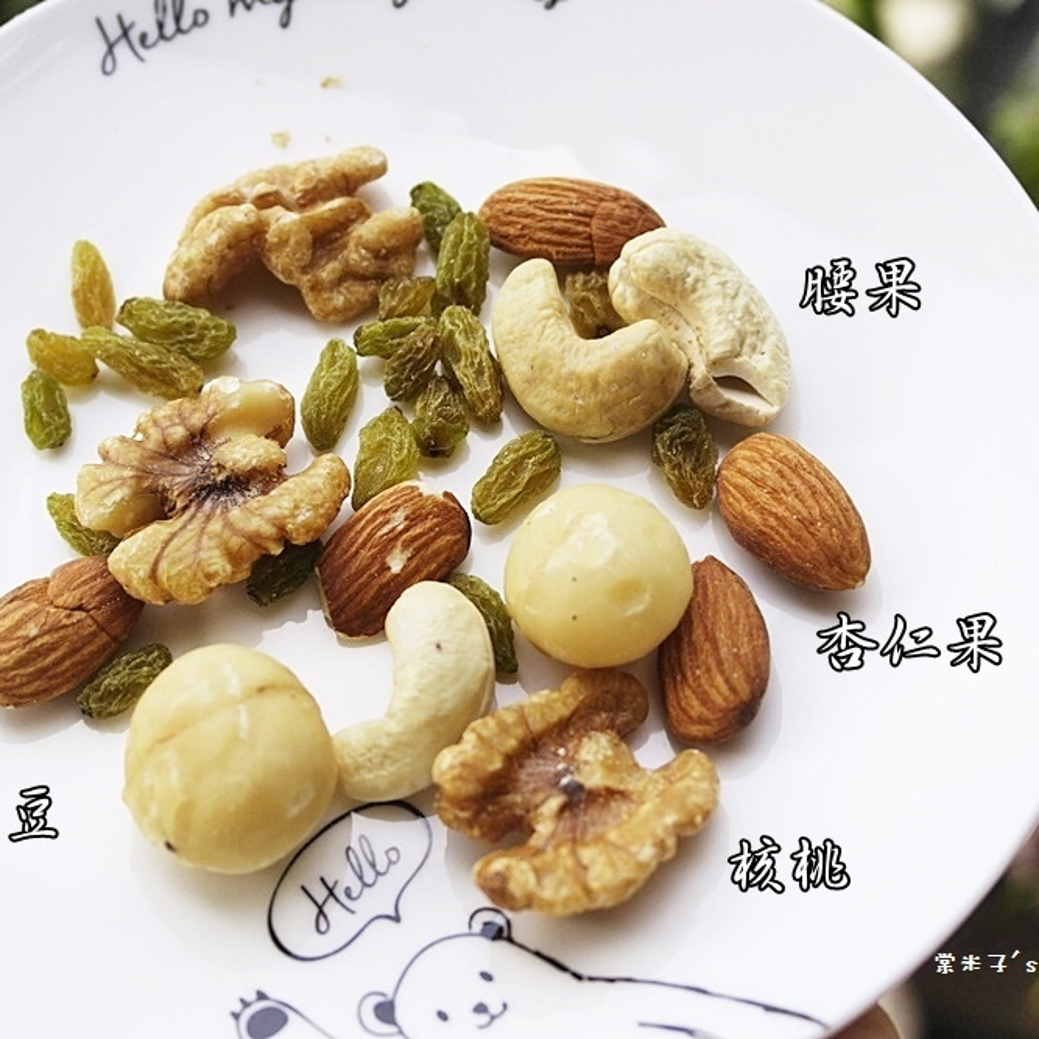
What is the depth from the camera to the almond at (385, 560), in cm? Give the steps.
Edges: (325, 617), (460, 503)
True size across the line of sight ≈ 2.1 cm
Size in pixels = √((460 - 325)² + (617 - 503)²) = 177 px
Focal length ≈ 2120 px
Distance = focal length × true size / size in pixels = 2120 × 2.1 / 177 = 25.2 cm
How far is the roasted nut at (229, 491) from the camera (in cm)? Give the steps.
Edges: (116, 580), (337, 456)
True size across the line of sight ≈ 2.9 cm
Size in pixels = √((337 - 116)² + (580 - 456)²) = 253 px
Distance = focal length × true size / size in pixels = 2120 × 2.9 / 253 = 24.3 cm
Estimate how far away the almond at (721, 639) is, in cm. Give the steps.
Edges: (709, 555), (709, 747)
True size across the line of sight ≈ 2.2 cm
Size in pixels = 747 - 555 = 192 px
Distance = focal length × true size / size in pixels = 2120 × 2.2 / 192 = 24.3 cm
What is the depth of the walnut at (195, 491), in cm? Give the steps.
Edges: (115, 579), (337, 455)
True size across the line of sight ≈ 2.9 cm
Size in pixels = √((337 - 115)² + (579 - 455)²) = 254 px
Distance = focal length × true size / size in pixels = 2120 × 2.9 / 254 = 24.2 cm
